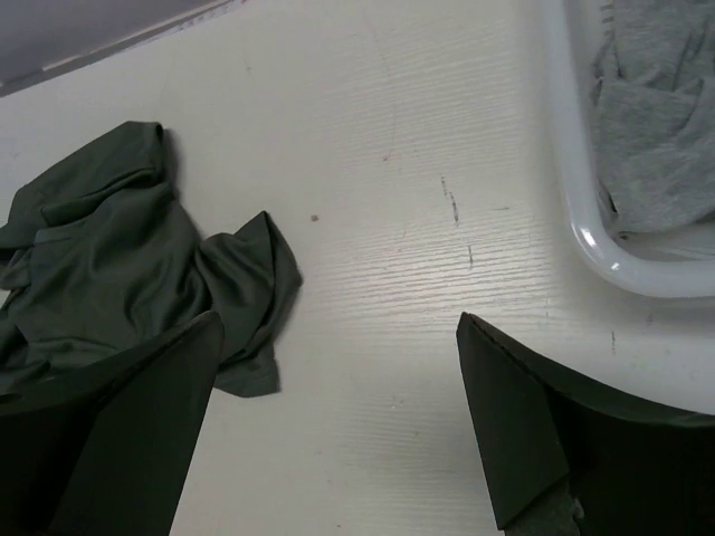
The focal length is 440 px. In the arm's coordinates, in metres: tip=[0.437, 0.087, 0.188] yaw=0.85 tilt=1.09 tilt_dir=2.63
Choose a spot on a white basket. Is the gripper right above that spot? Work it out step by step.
White basket: pixel (664, 265)
Spot straight below the gripper: (438, 336)
Gap right in the image ≈ 0.115 m
Gap up in the image ≈ 0.027 m
Image right, in the arm's axes = (cos(yaw), sin(yaw)) = (cos(0.85), sin(0.85)) = (0.660, 0.751)
Image up, in the arm's axes = (-sin(yaw), cos(yaw)) = (-0.751, 0.660)
Move = gap right × image right + gap up × image up = 0.115 × (0.660, 0.751) + 0.027 × (-0.751, 0.660) = (0.056, 0.104) m
New position = tip + move = (0.437, 0.087) + (0.056, 0.104) = (0.493, 0.191) m
Length of the move = √(0.056² + 0.104²) = 0.118 m
Lined up (within 0.02 m)? 0.118 ≥ 0.02, so no
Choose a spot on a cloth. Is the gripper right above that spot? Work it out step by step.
Cloth: pixel (107, 265)
Spot straight below the gripper: (438, 336)
Gap right in the image ≈ -0.259 m
Gap up in the image ≈ 0.056 m
Image right, in the arm's axes = (cos(yaw), sin(yaw)) = (cos(0.85), sin(0.85)) = (0.660, 0.751)
Image up, in the arm's axes = (-sin(yaw), cos(yaw)) = (-0.751, 0.660)
Move = gap right × image right + gap up × image up = -0.259 × (0.660, 0.751) + 0.056 × (-0.751, 0.660) = (-0.213, -0.158) m
New position = tip + move = (0.437, 0.087) + (-0.213, -0.158) = (0.224, -0.071) m
Length of the move = √((-0.213)² + (-0.158)²) = 0.265 m
Lined up (within 0.02 m)? 0.265 ≥ 0.02, so no
